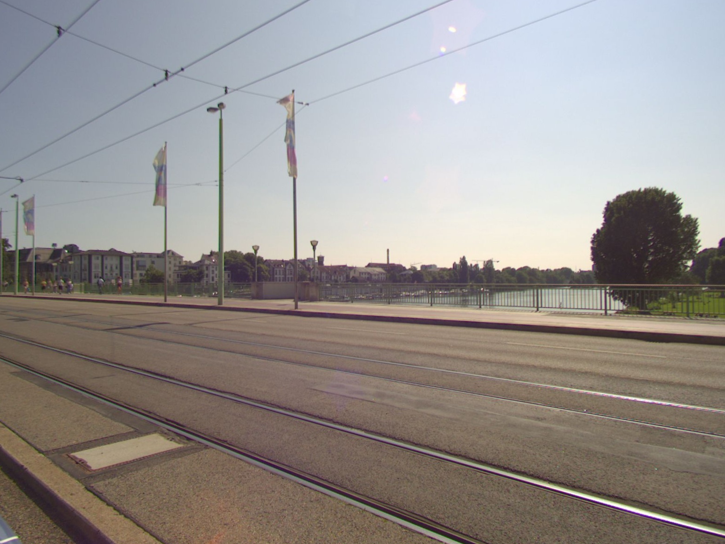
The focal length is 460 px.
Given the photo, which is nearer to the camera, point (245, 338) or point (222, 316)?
point (245, 338)

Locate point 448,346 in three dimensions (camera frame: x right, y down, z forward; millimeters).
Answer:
(1908, 1615, 10485)

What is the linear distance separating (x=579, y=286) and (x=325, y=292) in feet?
43.5

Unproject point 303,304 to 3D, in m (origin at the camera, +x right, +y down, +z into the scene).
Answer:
(-3.31, 1.76, 25.77)

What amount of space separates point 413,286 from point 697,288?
35.8 ft

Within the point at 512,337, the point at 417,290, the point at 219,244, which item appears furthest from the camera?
the point at 219,244

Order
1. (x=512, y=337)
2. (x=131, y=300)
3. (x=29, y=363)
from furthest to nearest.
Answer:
(x=131, y=300)
(x=512, y=337)
(x=29, y=363)

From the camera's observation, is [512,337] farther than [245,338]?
Yes

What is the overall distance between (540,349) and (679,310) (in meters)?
9.37

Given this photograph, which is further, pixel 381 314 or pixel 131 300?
pixel 131 300

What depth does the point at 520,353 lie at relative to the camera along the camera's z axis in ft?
31.1

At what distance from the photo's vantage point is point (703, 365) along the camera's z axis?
27.2 feet

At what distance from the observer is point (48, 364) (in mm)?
7733

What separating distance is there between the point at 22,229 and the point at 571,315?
163 ft

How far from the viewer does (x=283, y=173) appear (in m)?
20.1

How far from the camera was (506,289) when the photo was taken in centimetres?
1998

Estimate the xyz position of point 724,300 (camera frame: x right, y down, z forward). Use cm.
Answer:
(1139, 87, 1528)

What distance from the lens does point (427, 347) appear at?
10220 millimetres

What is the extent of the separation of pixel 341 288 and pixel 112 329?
45.6 ft

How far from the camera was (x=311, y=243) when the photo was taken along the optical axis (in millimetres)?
26840

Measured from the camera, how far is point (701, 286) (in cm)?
1587

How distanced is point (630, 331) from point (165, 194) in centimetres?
2617

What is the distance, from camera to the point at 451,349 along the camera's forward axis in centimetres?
1030
